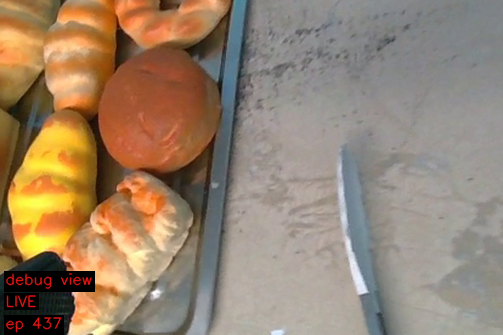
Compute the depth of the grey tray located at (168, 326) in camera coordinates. 32 centimetres
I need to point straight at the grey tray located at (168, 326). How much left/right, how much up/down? 9 centimetres left and 20 centimetres down
